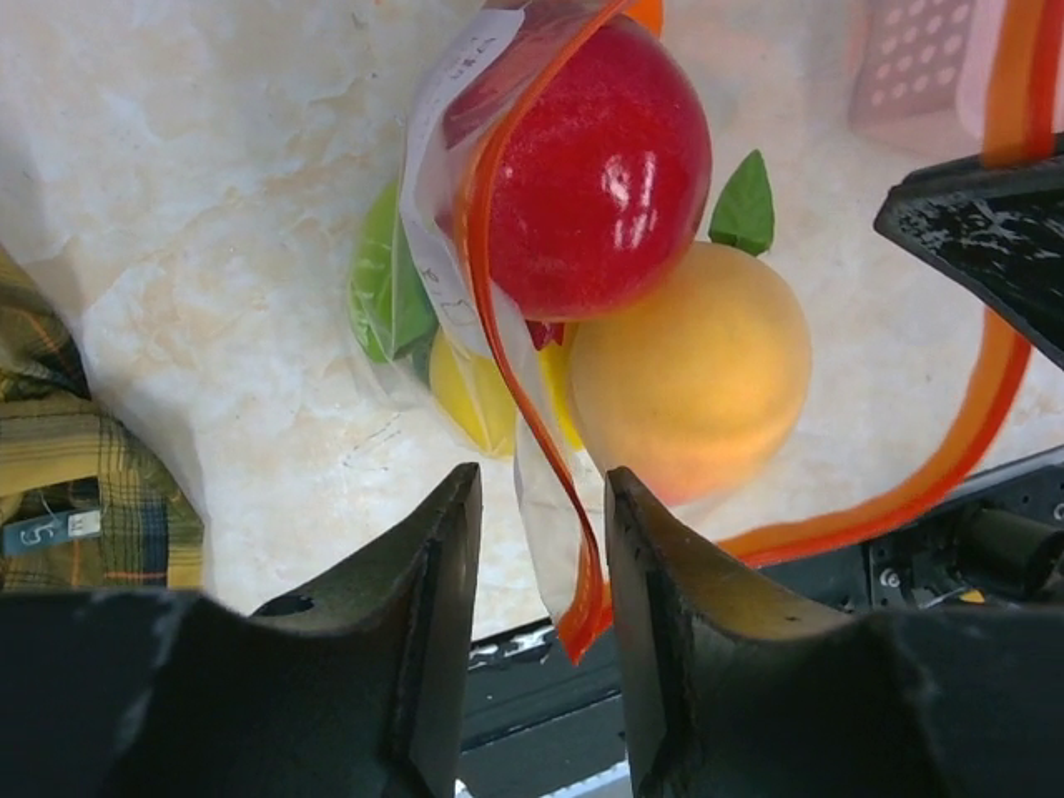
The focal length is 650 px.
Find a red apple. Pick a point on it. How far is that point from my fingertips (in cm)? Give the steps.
Where the fingertips would meet: at (544, 483), depth ≈ 14.9 cm
Red apple: at (607, 162), depth ≈ 14.1 cm
Forward = object depth − fingertip depth = 14.1 − 14.9 = -0.8 cm
Right of the fingertips ≈ 1.4 cm
Down from the fingertips ≈ -7.1 cm
Total distance = √(forward² + right² + down²) = √((-0.8)² + 1.4² + (-7.1)²) = 7.3 cm
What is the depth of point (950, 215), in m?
0.143
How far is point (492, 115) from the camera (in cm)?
12.7
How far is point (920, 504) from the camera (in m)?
0.177
